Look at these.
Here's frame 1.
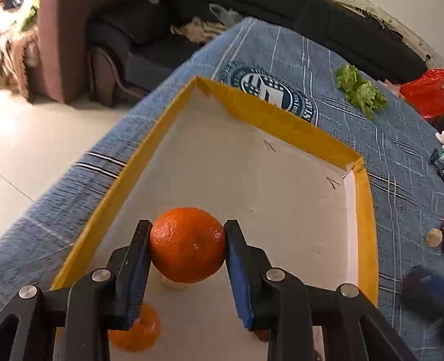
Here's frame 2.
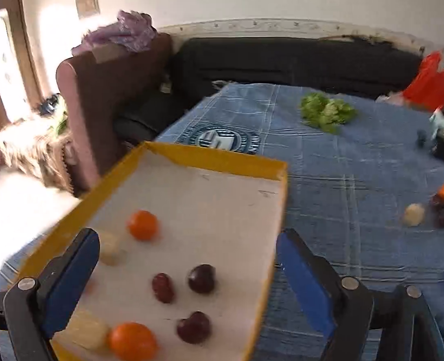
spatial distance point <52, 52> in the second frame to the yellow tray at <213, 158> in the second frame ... 118.8 in.
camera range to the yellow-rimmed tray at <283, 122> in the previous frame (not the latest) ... 10.9 in.
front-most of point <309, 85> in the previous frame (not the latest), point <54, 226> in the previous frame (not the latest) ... Point <54, 226> in the previous frame (not the latest).
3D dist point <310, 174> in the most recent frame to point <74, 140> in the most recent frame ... 54.6 in.
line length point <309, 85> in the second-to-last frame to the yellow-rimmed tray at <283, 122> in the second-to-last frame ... 8.3 in.
